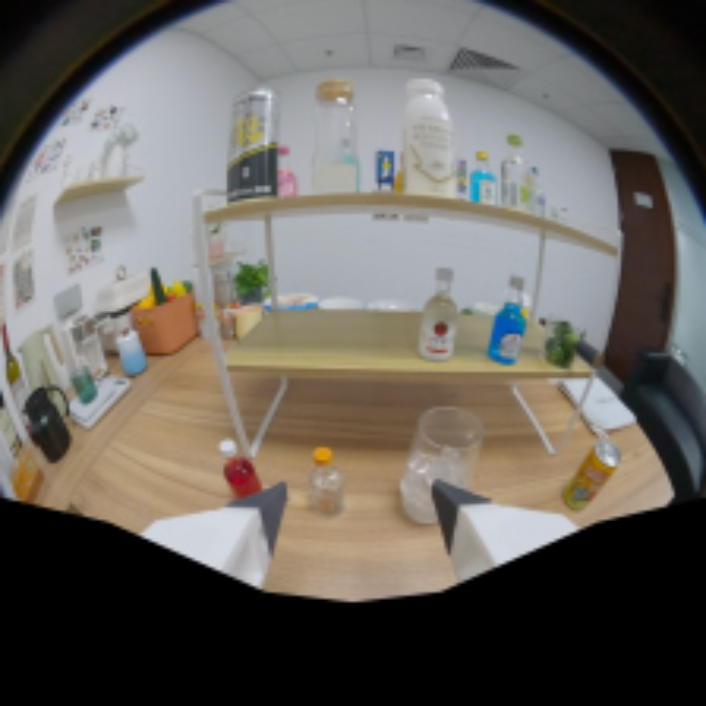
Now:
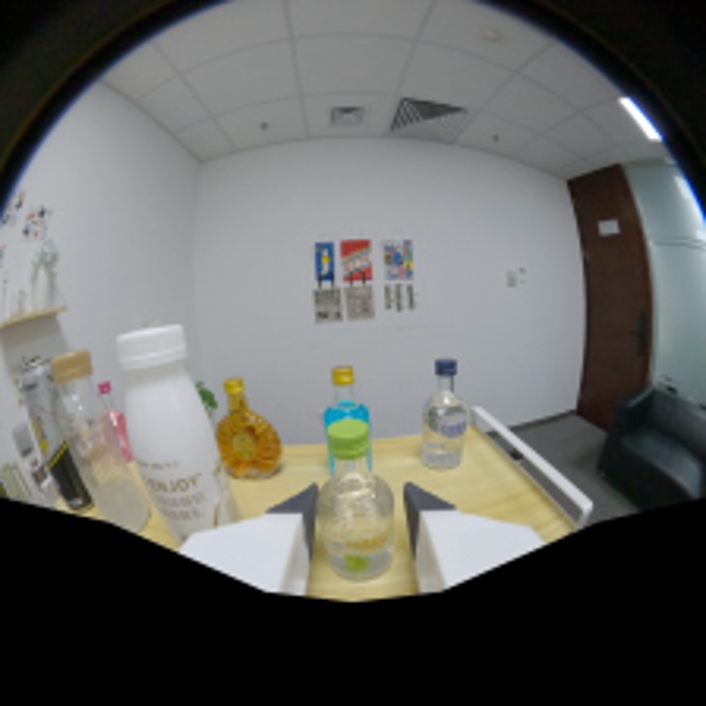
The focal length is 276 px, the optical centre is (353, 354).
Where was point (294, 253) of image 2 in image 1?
[356, 157]
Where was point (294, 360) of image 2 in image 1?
[348, 254]
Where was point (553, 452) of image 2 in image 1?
hidden
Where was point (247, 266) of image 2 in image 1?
[308, 166]
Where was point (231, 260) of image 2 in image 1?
[293, 160]
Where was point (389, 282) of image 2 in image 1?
hidden
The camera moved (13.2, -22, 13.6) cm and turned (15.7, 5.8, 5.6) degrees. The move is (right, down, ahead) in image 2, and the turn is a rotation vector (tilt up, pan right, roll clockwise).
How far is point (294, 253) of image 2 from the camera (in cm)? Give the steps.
Same point in image 1: (356, 157)
Lens distortion: too large to triangulate
Depth ≈ 180.5 cm
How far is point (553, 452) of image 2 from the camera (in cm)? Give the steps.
Same point in image 1: hidden, so can't triangulate
Depth ≈ 173.3 cm
